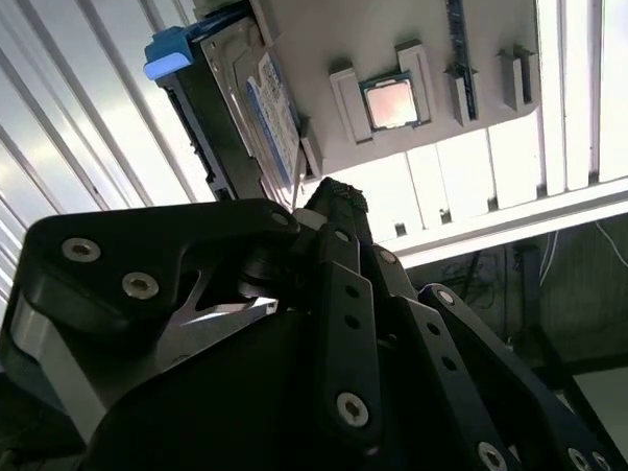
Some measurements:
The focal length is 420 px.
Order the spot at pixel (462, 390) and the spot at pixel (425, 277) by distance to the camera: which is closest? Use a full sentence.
Between the spot at pixel (462, 390) and the spot at pixel (425, 277), the lens is nearest to the spot at pixel (462, 390).
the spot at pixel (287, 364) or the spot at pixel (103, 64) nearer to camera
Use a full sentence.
Of the spot at pixel (287, 364) and the spot at pixel (103, 64), the camera is closer to the spot at pixel (287, 364).
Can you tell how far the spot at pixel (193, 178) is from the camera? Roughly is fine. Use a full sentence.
Seen from the camera, the spot at pixel (193, 178) lies at a depth of 14 in.
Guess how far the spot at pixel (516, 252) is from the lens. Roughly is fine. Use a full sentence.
The spot at pixel (516, 252) sits 54 in from the camera.
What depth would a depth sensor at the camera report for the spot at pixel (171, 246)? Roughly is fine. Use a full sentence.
The camera is separated from the spot at pixel (171, 246) by 3 in.
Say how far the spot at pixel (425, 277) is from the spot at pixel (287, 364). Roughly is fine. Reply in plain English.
Straight-line distance, the spot at pixel (425, 277) to the spot at pixel (287, 364): 55 in.
